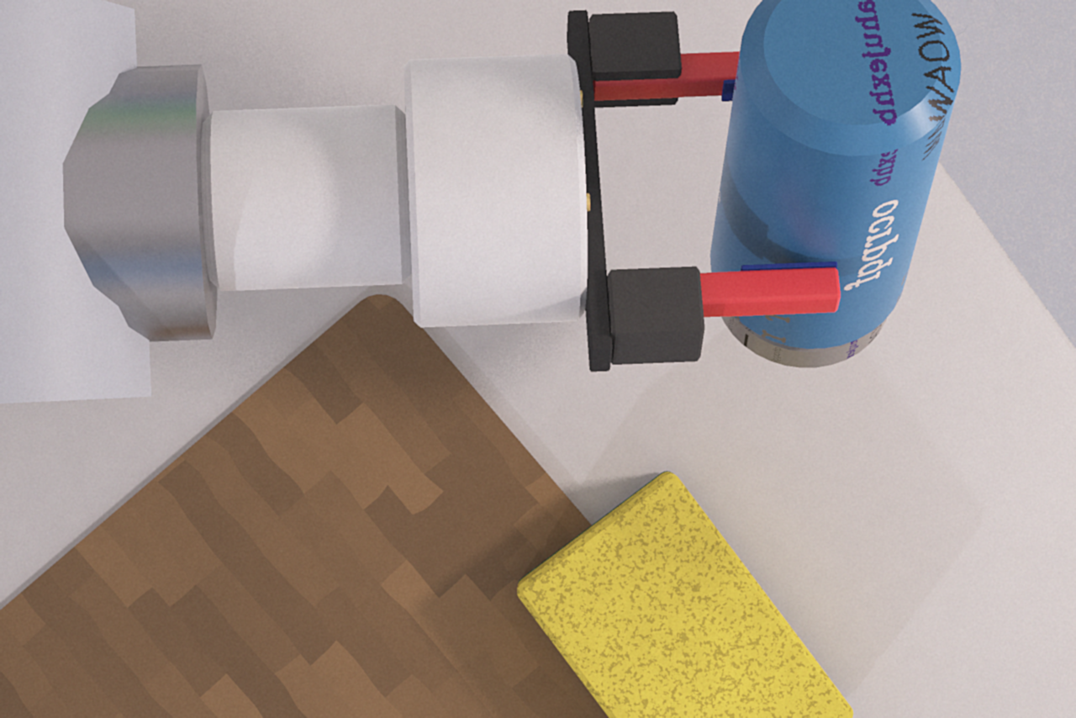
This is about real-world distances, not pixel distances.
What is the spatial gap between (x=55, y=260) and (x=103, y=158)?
31 mm

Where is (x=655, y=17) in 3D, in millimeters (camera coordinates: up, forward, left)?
(101, 900, -35)

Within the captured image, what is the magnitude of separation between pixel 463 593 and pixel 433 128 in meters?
0.242

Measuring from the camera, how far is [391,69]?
3.434 feet

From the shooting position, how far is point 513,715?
41.06 inches

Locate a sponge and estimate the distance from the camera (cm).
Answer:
(672, 619), 101.1 cm

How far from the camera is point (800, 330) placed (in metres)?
0.911

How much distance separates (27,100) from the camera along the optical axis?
0.835 m

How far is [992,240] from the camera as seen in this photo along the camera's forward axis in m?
1.047

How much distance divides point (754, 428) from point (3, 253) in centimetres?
31.2

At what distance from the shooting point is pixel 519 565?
41.07 inches

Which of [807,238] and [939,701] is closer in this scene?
[807,238]

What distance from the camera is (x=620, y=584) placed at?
1.011 m

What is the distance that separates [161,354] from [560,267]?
23.6cm

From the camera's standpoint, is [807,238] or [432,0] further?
[432,0]

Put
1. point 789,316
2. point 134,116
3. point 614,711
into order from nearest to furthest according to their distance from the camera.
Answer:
point 134,116
point 789,316
point 614,711

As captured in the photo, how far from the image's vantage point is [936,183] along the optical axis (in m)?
1.047

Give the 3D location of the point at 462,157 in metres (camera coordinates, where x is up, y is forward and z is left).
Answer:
(0.056, 0.846, 0.021)
